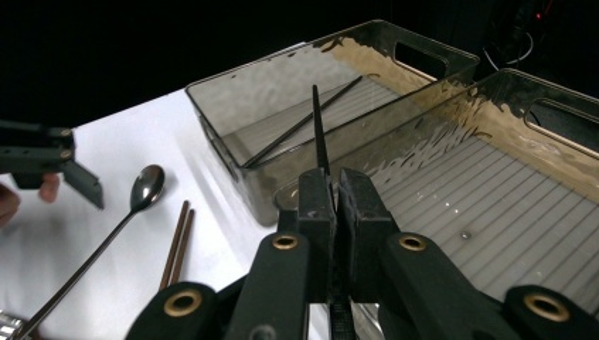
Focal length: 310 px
Which is more close to camera, the spot at (234, 44) or the spot at (452, 216)?
[1] the spot at (234, 44) [2] the spot at (452, 216)
[2]

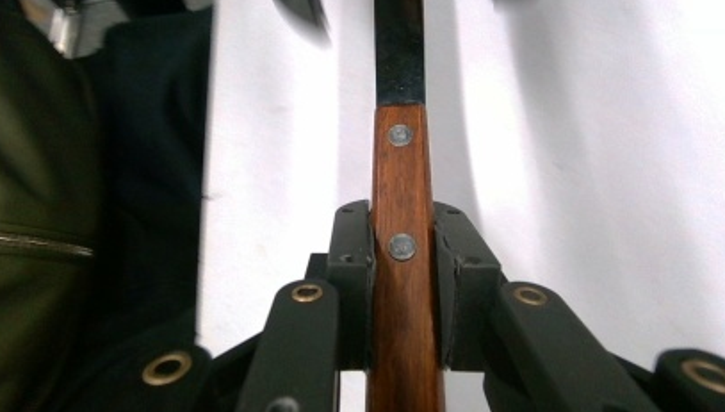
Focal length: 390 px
Which is more close to camera, the spot at (150, 98) or the spot at (572, 113)?
[1] the spot at (150, 98) [2] the spot at (572, 113)
[2]

